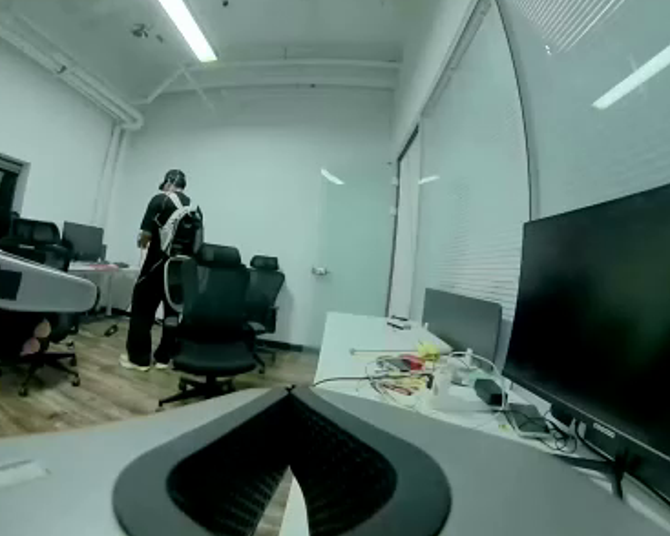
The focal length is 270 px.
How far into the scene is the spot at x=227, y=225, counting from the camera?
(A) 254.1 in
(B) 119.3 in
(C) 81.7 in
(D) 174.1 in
(B)
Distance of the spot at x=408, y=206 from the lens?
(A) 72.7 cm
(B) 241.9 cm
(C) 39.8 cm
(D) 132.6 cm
(B)
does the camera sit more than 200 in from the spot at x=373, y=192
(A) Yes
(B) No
(B)
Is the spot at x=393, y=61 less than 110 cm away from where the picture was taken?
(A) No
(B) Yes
(A)
